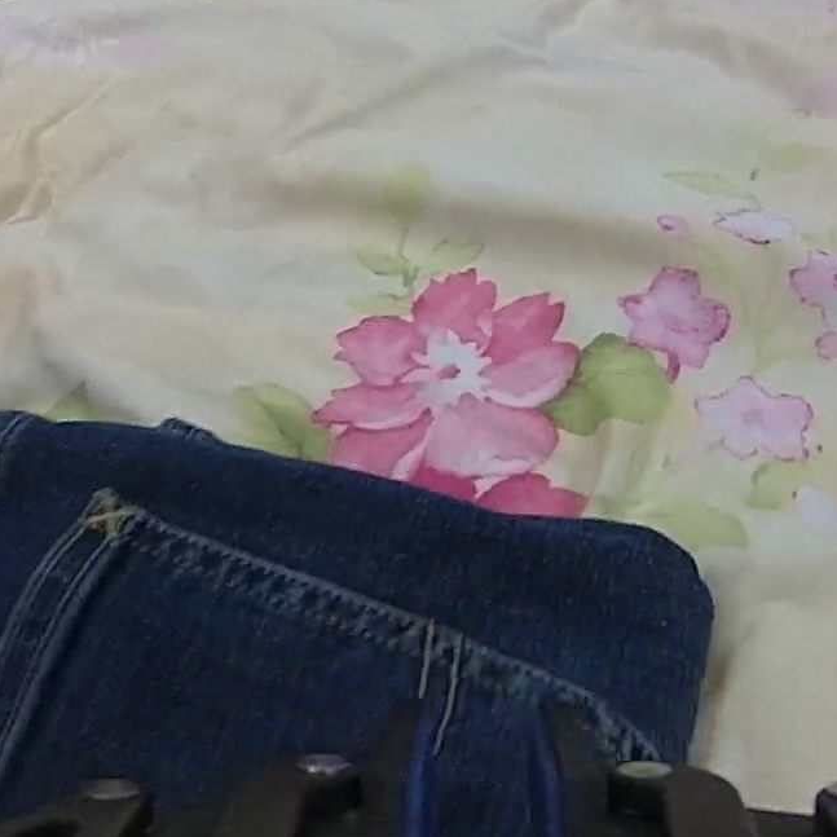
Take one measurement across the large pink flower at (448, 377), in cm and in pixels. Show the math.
Physical size: about 6.5 cm
Edges: (337, 349), (545, 403)
Size in the image = sqrt((545 - 337)^2 + (403 - 349)^2) = 215 px
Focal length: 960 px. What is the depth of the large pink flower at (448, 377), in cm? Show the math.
Depth = focal length * physical size / size in the image = 960 * 6.5 / 215 = 29.0 cm
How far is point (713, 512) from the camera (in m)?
0.239
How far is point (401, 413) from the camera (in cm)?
27.1
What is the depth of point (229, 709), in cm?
19.9
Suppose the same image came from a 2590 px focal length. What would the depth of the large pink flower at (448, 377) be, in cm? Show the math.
Depth = focal length * physical size / size in the image = 2590 * 6.5 / 215 = 78.3 cm
